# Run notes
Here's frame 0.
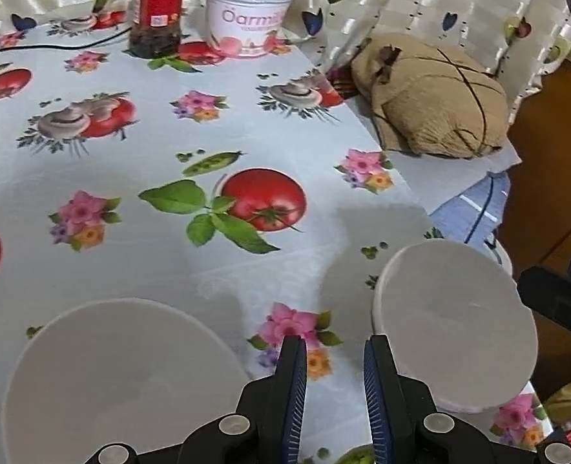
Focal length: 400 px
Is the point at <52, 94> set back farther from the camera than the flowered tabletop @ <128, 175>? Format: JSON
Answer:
{"answer": true}
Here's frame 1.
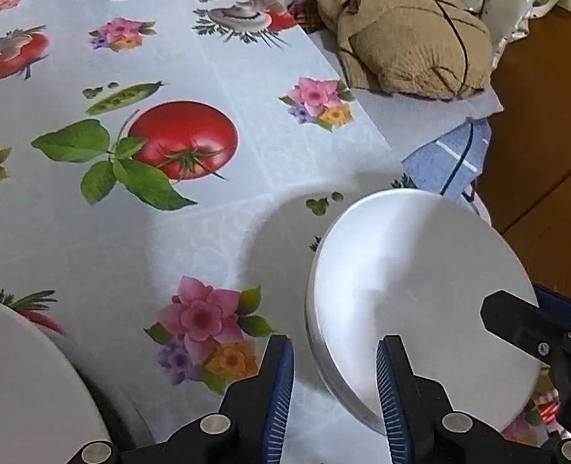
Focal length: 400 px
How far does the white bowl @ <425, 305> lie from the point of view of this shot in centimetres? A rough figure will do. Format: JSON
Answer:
{"answer_cm": 18}
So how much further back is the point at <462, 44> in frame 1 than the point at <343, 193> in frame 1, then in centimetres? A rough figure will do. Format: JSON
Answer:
{"answer_cm": 26}
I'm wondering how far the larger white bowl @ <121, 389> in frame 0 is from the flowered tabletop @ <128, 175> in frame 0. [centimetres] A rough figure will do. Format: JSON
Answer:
{"answer_cm": 19}
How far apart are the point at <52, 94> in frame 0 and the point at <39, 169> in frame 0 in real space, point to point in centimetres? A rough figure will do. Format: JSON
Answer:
{"answer_cm": 12}
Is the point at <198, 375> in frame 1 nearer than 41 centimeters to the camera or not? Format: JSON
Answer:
{"answer": true}
